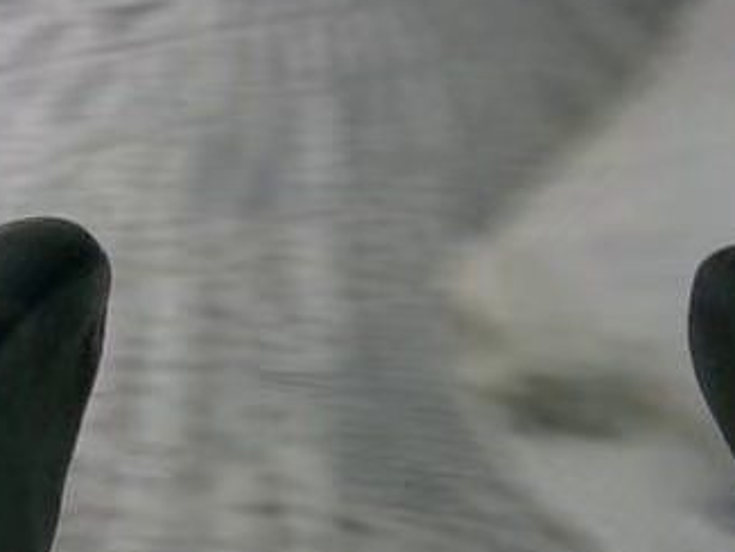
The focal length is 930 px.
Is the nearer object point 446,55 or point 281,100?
point 281,100

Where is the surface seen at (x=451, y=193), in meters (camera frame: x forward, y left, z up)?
(0.495, -0.045, 0.045)

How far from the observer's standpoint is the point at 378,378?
0.37m

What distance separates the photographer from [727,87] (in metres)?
0.39

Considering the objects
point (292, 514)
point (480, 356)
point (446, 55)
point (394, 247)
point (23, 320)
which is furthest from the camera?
point (446, 55)

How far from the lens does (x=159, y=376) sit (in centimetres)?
34.4

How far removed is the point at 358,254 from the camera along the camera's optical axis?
1.419ft

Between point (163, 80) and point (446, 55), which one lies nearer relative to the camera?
point (163, 80)

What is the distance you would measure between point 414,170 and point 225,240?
0.13 m

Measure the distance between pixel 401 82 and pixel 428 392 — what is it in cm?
28.4

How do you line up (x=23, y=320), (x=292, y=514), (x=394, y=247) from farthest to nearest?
(x=394, y=247) > (x=292, y=514) > (x=23, y=320)

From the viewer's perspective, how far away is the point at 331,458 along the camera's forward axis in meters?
0.33

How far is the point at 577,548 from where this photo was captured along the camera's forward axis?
32.3cm

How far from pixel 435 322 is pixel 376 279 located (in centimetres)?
3.5

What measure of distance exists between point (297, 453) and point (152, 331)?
80 millimetres

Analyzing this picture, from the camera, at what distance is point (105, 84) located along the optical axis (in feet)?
1.67

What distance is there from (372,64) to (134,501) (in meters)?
0.38

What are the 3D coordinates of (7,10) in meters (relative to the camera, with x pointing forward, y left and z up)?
(0.562, 0.224, 0.166)

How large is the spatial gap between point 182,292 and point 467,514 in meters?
0.15

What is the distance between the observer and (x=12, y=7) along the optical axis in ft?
1.85

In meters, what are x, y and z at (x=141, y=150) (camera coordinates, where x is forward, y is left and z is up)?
(0.463, 0.114, 0.064)

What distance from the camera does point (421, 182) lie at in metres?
0.50
